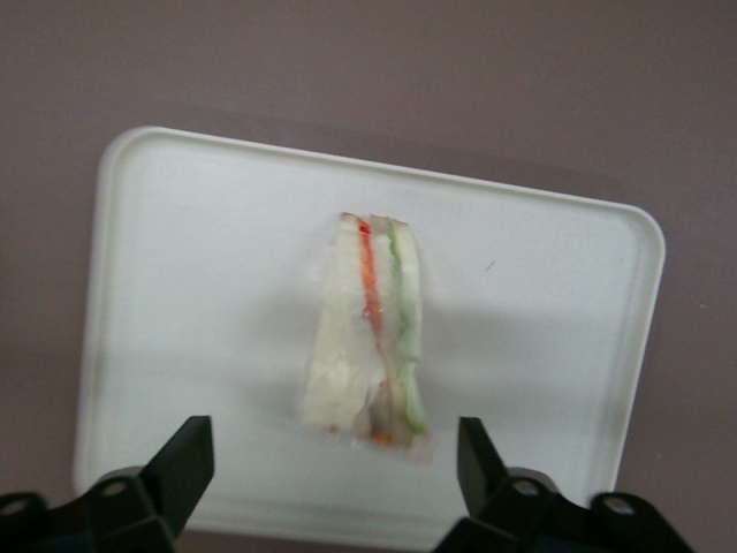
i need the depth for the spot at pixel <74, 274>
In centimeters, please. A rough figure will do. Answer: Its depth is about 29 centimeters.
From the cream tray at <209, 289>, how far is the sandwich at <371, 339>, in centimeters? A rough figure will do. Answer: 11 centimeters
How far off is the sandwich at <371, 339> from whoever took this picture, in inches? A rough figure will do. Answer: It's 12 inches away.
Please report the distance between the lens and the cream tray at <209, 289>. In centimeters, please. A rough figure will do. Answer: 29 centimeters, roughly.
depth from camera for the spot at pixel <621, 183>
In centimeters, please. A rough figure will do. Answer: Roughly 31 centimeters from the viewpoint.
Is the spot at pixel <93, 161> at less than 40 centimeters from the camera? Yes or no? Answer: yes
